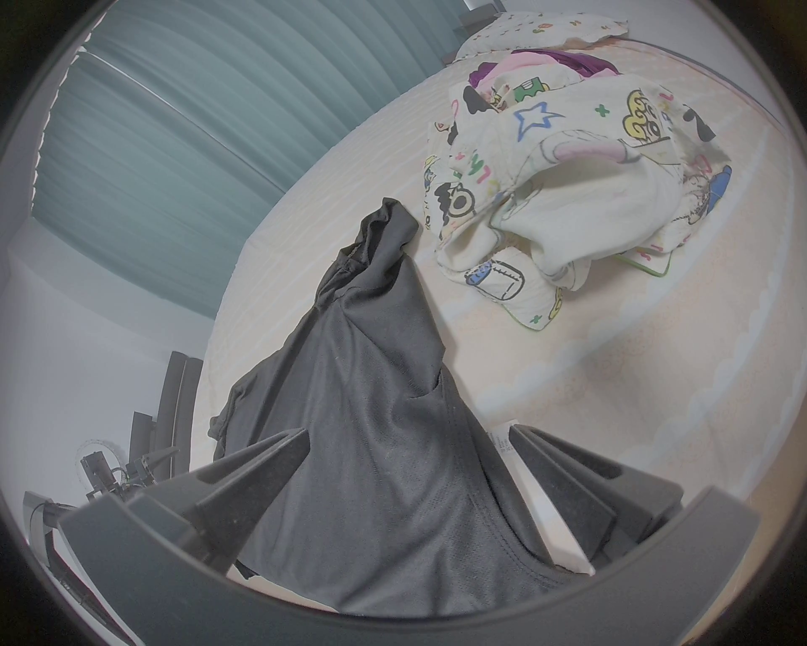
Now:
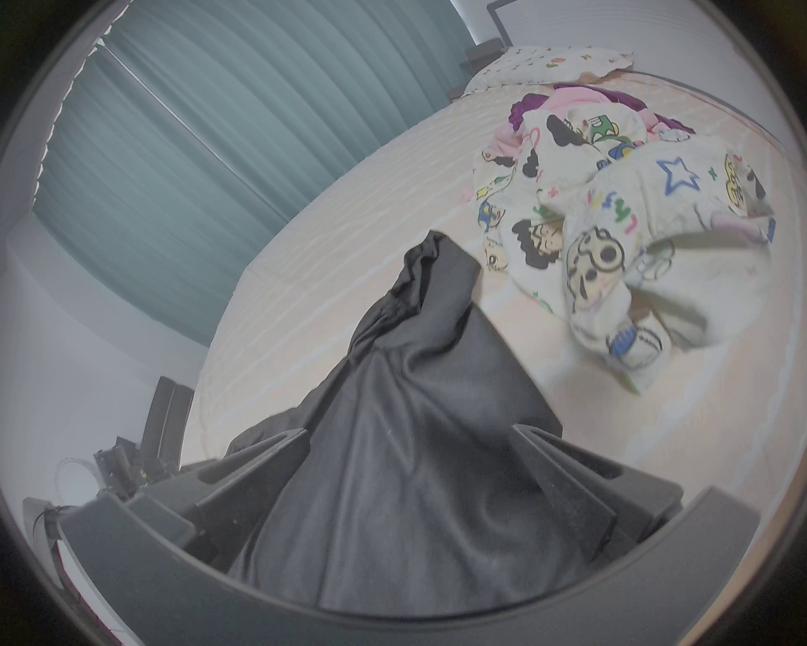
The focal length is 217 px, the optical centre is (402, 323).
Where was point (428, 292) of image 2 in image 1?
[377, 250]
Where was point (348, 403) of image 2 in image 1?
[313, 342]
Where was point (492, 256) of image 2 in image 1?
[427, 217]
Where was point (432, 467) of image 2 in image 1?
[358, 381]
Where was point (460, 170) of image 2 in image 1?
[427, 139]
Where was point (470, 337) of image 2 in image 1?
[395, 283]
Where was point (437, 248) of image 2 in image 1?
[389, 213]
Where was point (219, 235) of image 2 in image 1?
[219, 212]
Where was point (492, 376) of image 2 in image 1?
[400, 309]
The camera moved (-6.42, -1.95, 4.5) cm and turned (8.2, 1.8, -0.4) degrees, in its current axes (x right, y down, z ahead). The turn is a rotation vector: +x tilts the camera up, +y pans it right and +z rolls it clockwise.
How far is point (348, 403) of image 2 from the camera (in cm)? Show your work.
Same point in image 1: (313, 342)
Lens distortion: small
Corrected for the turn = (313, 342) rotated by (-8.2, -1.8, 0.4) degrees = (302, 374)
Disparity in x = 302 - 348 = -46 px
Pixels from centre = 302 - 402 = -100 px
Depth = (focal length * move right - pixels from centre * move ahead) / disparity = (217 * (-6.42) - (-100) * 4.5) / (-46) = (-1393.14 - (-450)) / (-46) = -943.14 / (-46) = 20.5 cm
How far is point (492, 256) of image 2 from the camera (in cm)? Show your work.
Same point in image 1: (427, 217)
Lens distortion: small
Corrected for the turn = (427, 217) rotated by (-8.2, -1.8, 0.4) degrees = (419, 254)
Disparity in x = 419 - 492 = -73 px
Pixels from centre = 419 - 402 = 17 px
Depth = (focal length * move right - pixels from centre * move ahead) / disparity = (217 * (-6.42) - 17 * 4.5) / (-73) = (-1393.14 - 76.5) / (-73) = -1469.64 / (-73) = 20.1 cm
